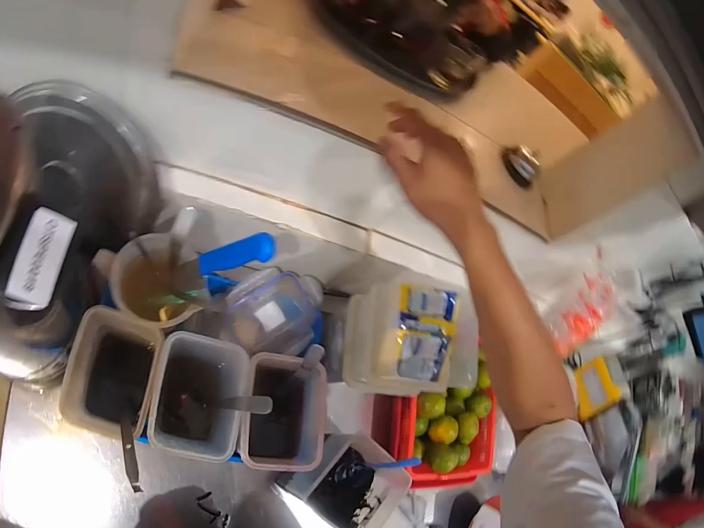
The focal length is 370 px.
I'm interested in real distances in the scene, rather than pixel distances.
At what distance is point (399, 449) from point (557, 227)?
473 millimetres

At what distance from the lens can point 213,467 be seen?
1.616 feet

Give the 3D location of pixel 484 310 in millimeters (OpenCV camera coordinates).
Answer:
(134, 46, 355)

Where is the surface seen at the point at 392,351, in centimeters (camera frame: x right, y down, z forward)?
(5.1, 10.7, 44.9)

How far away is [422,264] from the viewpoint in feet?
2.056

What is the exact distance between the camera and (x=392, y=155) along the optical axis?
36.1 cm

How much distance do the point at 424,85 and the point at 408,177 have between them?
0.280m

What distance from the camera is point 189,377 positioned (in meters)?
0.492

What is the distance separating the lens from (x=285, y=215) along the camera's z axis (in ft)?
1.690

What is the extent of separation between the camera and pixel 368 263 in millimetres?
582

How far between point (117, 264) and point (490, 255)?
0.413 meters

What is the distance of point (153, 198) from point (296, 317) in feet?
0.977

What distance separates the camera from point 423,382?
47.3cm

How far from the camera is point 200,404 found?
0.475 metres

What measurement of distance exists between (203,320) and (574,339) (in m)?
0.655

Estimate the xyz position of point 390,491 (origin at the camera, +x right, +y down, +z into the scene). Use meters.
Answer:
(0.068, 0.355, 0.504)

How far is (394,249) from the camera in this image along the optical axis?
600mm
